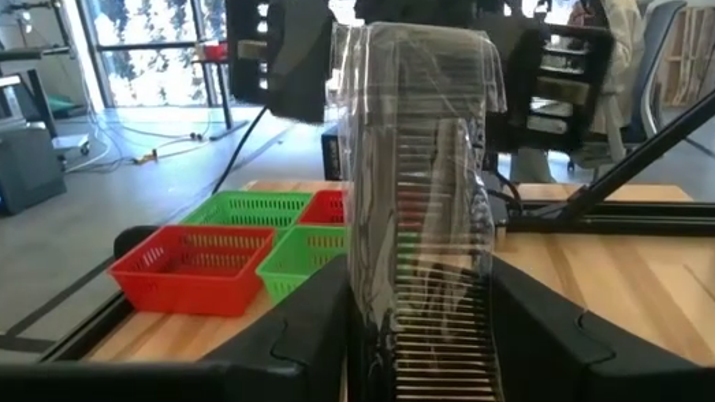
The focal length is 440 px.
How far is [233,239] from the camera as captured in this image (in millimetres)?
554

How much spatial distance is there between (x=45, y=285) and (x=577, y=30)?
2.630 metres

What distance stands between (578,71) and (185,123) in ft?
16.641

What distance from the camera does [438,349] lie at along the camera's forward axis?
0.282 feet

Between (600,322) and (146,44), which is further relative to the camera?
(146,44)

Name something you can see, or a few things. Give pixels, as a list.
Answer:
- crinkly clear plastic comb sachet (416, 215)

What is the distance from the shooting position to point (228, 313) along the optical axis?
0.474m

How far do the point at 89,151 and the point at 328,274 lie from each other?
15.841ft

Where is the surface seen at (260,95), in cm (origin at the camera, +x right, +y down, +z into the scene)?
(-5.2, -5.7, 23.8)

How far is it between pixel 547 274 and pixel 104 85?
5.551 metres

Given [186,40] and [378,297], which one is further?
[186,40]

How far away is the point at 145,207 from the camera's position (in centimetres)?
308.1

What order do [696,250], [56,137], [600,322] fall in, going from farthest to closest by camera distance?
[56,137] > [696,250] > [600,322]

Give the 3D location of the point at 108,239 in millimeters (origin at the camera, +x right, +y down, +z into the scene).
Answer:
(-1445, 226, 2638)

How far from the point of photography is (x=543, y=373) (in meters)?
0.069

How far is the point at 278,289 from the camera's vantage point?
1.491 feet

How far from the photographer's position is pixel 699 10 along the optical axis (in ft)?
10.727

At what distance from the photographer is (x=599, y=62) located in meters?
0.183
